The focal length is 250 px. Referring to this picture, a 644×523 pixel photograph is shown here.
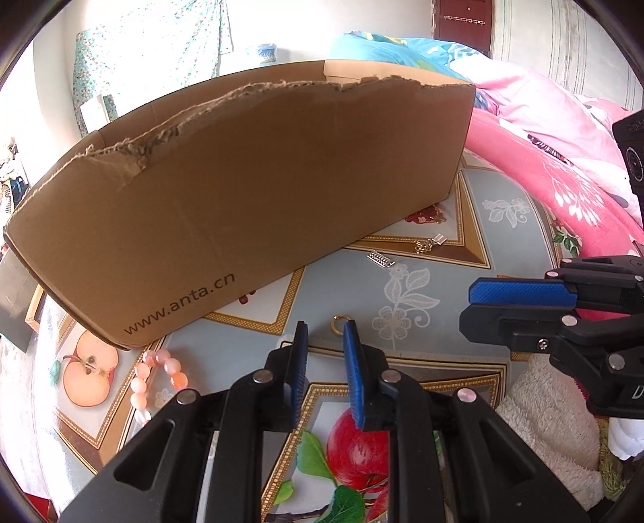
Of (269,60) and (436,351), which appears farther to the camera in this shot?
(269,60)

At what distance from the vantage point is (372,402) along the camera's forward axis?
0.227ft

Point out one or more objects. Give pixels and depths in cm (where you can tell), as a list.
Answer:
- silver clip (380, 258): 15.9 cm
- red ornament (427, 215): 18.9 cm
- pink bead bracelet (161, 374)
- torn-topped cardboard box (250, 193): 9.9 cm
- fluffy white sleeve (552, 406)
- gold ring (341, 322)

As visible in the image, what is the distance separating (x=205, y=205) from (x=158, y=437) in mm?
86

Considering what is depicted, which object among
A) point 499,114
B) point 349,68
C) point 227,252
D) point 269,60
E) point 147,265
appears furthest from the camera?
point 269,60

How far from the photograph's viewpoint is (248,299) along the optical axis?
14.3cm

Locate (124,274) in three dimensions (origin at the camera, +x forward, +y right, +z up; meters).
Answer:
(0.085, -0.088, -0.001)

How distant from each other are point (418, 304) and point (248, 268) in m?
0.099

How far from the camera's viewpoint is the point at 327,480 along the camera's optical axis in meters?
0.080

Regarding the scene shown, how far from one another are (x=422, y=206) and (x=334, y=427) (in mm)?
171

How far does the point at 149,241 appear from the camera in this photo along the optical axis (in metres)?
0.084

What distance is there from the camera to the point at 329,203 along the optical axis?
0.426 feet

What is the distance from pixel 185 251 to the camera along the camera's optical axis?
9.9 cm

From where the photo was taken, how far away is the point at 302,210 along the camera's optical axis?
0.123 metres

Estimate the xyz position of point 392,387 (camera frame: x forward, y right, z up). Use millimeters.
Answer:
(71, 22, -37)

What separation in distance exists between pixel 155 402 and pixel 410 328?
0.490 feet

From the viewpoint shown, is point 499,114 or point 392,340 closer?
point 392,340

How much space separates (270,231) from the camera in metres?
0.121
